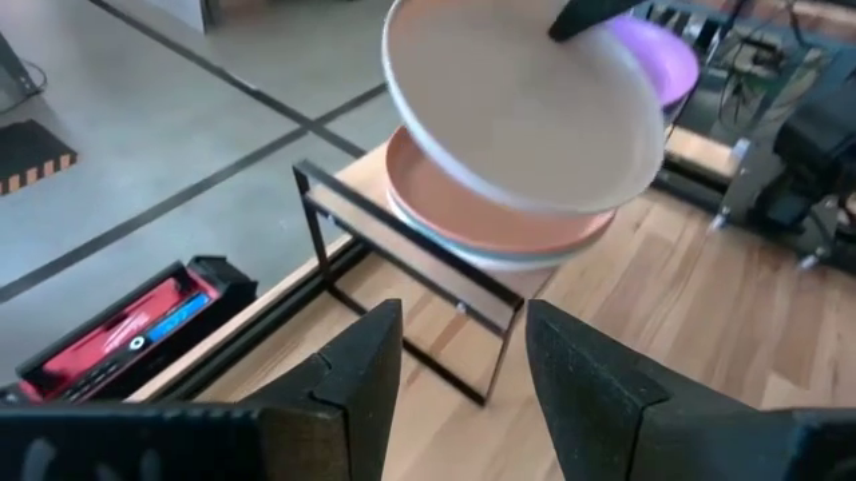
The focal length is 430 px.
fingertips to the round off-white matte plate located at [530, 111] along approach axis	19.3 cm
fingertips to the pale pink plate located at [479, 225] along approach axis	21.0 cm
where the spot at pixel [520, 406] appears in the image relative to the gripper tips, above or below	below
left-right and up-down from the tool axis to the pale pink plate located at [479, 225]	right by 2.5 cm; down by 4.1 cm
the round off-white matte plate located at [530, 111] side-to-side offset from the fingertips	right by 5.3 cm
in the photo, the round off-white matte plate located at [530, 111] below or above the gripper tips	above
